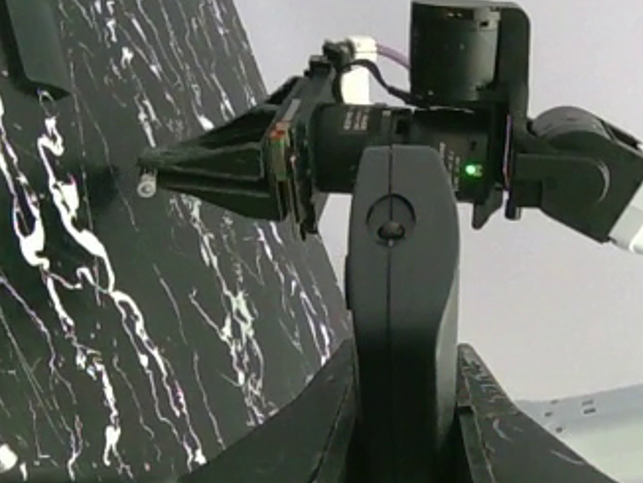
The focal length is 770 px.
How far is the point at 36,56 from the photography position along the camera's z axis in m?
0.435

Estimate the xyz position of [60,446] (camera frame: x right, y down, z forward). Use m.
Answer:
(-0.116, 0.092, 0.358)

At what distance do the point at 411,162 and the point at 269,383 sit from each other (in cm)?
50.1

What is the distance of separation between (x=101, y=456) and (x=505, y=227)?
21.93 inches

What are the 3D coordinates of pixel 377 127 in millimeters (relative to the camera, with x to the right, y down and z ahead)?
(34, -68, 460)

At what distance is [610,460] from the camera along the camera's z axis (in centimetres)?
51.3

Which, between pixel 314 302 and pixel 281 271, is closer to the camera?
pixel 281 271

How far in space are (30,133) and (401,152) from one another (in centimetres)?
35.6

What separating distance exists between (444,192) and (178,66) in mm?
550

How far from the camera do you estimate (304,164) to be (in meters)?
0.459

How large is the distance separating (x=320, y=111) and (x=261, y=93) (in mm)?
322

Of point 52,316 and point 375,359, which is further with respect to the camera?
point 52,316

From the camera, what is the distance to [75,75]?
0.475m

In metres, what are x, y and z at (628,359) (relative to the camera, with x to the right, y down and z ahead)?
(0.343, 0.133, 0.823)

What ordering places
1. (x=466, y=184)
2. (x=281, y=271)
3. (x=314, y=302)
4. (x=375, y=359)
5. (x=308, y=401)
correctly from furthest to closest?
1. (x=314, y=302)
2. (x=281, y=271)
3. (x=466, y=184)
4. (x=308, y=401)
5. (x=375, y=359)

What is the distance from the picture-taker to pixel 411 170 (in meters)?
0.096

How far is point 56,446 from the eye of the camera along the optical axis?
0.357 meters

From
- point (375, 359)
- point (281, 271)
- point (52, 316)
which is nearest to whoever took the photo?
point (375, 359)

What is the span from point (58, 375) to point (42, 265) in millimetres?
55

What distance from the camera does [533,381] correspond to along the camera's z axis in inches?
33.80

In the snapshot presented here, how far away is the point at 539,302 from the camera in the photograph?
0.837 meters

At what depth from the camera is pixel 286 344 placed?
639mm
